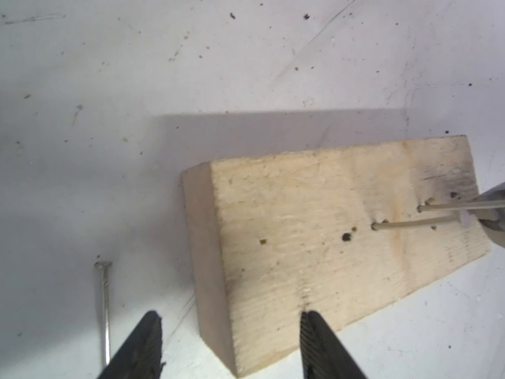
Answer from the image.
- I need to know whether the wooden block at (290, 252) is less than 7 centimetres from the hand's fingertips. Return a boolean.
- true
